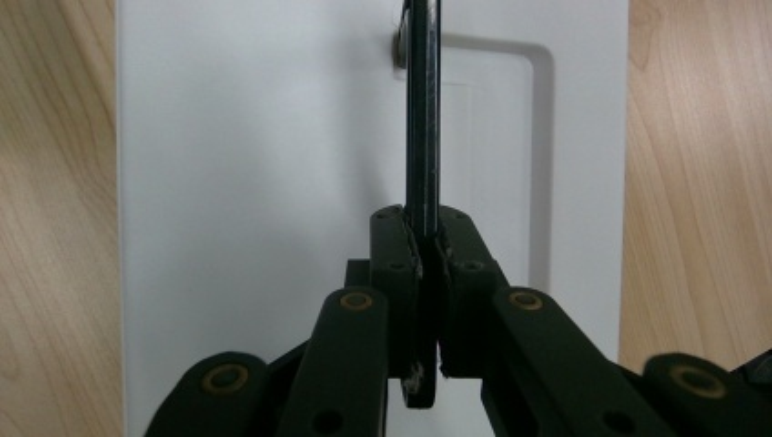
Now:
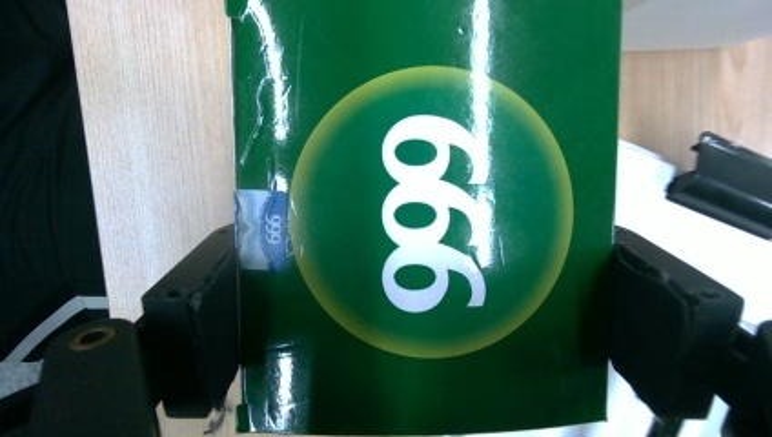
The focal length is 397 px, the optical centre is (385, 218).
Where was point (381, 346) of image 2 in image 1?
out of view
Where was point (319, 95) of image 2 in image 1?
out of view
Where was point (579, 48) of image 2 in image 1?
out of view
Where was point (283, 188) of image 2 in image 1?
out of view
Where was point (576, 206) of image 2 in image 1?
moved
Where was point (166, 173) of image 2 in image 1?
out of view
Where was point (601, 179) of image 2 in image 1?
moved
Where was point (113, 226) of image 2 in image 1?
out of view
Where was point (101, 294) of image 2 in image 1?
out of view
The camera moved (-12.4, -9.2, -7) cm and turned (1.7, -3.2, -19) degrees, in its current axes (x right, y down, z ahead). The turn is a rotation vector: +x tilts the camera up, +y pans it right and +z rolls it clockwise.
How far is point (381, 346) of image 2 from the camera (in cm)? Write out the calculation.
In image 1: out of view, so can't triangulate
Depth by eye ≈ 6.6 cm
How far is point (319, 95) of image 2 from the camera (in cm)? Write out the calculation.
In image 1: out of view, so can't triangulate
Depth by eye ≈ 6.1 cm
